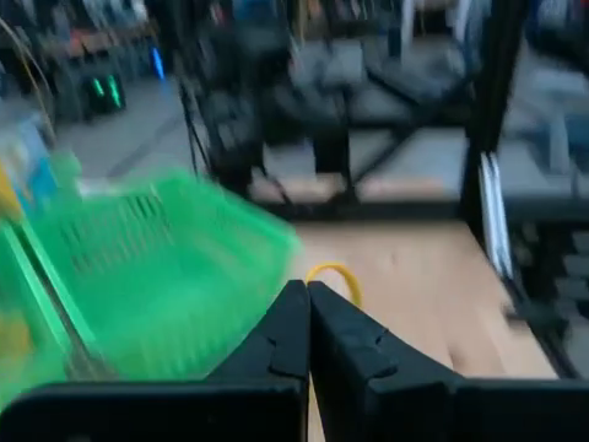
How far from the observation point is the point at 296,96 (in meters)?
0.413

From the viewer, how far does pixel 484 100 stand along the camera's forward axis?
0.521 metres

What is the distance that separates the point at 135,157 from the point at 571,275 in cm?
330.3

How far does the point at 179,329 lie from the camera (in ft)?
0.590

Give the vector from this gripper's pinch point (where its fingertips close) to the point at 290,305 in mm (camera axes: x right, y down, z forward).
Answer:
(-4, -2, -22)

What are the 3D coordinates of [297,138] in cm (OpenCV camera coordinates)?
(0.2, -8.5, 40.9)

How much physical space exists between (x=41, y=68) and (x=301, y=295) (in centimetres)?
484.4

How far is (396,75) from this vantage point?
1108mm

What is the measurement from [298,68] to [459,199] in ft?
1.054

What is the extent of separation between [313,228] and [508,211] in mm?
287

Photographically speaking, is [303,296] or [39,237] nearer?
[303,296]

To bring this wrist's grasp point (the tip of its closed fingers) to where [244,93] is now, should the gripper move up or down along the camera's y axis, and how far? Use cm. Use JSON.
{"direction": "up", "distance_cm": 15.9}

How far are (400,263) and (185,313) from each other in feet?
1.336

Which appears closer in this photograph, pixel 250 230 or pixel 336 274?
pixel 250 230

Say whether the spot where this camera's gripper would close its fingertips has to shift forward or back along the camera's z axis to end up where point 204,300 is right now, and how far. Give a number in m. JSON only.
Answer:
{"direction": "forward", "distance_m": 0.073}

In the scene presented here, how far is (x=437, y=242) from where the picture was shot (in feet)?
1.884

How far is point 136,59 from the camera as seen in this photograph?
5.129 m

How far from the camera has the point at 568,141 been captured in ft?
5.064

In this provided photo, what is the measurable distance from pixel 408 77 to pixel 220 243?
0.965 m

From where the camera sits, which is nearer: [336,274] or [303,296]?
[303,296]

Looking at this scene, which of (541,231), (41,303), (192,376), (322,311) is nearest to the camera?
(322,311)

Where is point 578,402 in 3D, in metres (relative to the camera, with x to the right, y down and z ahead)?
(0.025, 0.016, 0.037)

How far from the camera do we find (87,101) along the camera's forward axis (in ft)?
14.171

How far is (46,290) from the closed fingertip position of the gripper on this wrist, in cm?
14.8

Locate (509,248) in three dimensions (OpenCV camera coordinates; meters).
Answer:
(0.278, 0.036, 0.530)

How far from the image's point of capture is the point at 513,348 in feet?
1.340

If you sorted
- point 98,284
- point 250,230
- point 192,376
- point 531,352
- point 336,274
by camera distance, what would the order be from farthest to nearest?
point 336,274 → point 531,352 → point 98,284 → point 250,230 → point 192,376
